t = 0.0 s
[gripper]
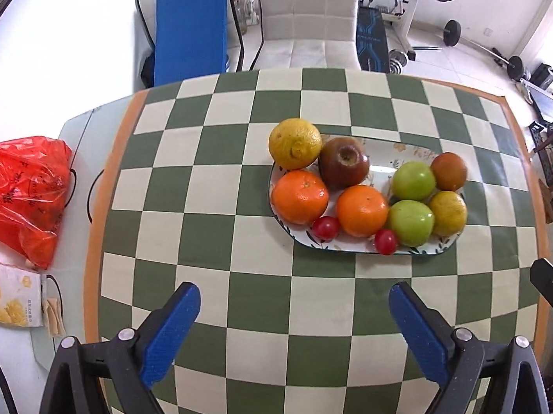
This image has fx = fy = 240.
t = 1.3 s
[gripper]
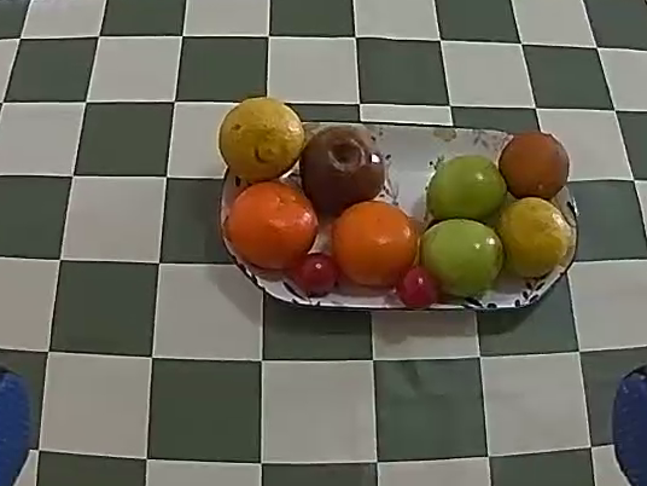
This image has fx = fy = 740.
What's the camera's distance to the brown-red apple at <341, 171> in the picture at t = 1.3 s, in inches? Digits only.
20.6

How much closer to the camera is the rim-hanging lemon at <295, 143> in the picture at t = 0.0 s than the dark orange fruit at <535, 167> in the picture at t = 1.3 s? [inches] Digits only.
11.1

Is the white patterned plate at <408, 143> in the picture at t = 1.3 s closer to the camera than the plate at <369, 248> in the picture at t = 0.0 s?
no

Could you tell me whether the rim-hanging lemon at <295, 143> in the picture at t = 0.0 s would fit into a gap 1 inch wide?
no

